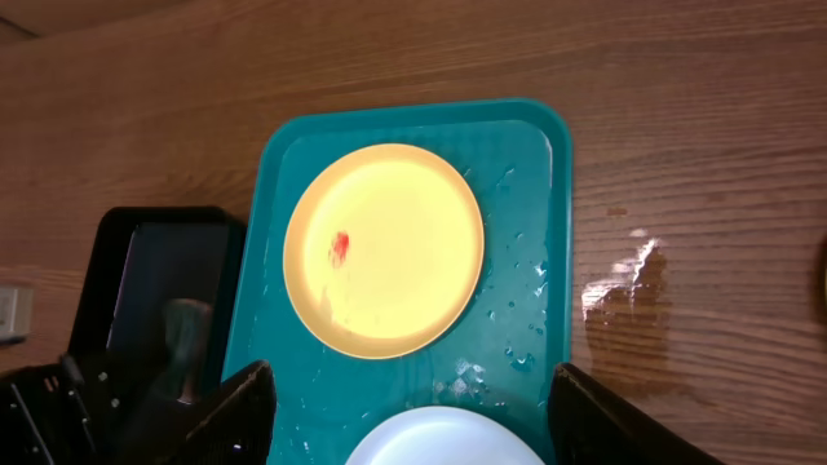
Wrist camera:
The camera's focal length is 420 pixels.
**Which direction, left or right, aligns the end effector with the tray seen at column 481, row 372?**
right

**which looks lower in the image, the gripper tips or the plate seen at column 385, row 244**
the gripper tips

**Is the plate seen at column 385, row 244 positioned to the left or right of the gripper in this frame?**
left

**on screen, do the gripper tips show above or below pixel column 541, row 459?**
above

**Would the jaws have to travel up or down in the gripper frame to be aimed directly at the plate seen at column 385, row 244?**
down

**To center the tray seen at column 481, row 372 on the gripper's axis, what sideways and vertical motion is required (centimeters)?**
5.4 cm to the right, 16.4 cm down

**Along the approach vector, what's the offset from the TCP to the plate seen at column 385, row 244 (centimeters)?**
26.4 cm

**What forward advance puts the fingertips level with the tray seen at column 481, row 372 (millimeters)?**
179 mm

